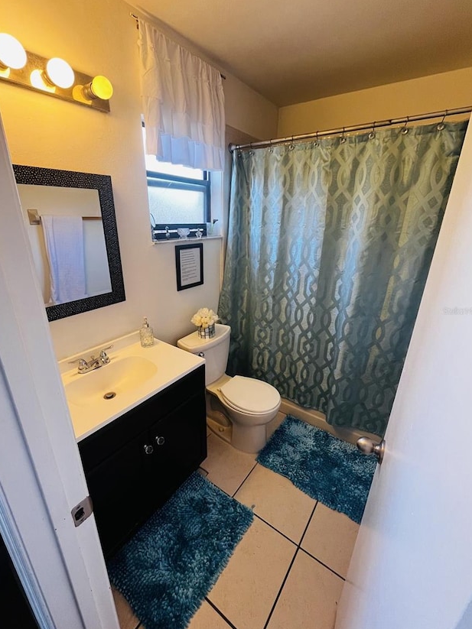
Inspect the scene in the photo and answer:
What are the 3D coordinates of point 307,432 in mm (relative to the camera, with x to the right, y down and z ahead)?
(536, 884, 1998)

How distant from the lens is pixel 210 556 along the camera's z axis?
4.14ft

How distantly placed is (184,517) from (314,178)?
2072 millimetres

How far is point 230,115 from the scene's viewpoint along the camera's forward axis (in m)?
1.78

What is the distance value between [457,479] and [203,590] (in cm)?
136

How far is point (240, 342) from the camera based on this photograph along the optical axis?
7.38 feet

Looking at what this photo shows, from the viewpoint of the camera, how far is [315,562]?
1264 mm

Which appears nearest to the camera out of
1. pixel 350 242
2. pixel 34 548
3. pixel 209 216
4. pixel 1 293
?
pixel 1 293

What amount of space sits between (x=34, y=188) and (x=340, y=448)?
89.0 inches

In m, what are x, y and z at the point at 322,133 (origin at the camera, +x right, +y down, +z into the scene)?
(0.51, -1.07, 1.54)

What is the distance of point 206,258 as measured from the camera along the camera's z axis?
6.36ft

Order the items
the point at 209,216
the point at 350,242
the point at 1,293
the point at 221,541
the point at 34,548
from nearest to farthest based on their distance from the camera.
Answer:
the point at 1,293, the point at 34,548, the point at 221,541, the point at 350,242, the point at 209,216

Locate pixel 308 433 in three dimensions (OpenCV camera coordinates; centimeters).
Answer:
(54, 89, 199)

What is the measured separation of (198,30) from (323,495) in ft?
8.50

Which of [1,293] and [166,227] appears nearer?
[1,293]

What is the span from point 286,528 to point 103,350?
52.7 inches

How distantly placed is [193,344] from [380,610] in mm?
1358

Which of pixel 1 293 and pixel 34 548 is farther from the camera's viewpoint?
pixel 34 548

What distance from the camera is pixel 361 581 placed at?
2.39 feet

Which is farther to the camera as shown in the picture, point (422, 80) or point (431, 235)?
point (422, 80)

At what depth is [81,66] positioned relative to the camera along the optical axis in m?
1.10

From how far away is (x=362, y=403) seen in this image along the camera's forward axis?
1.81 meters

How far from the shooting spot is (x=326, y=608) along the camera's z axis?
3.66ft
